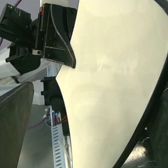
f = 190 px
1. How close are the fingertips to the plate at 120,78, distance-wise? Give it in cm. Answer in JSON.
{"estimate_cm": 2.8}
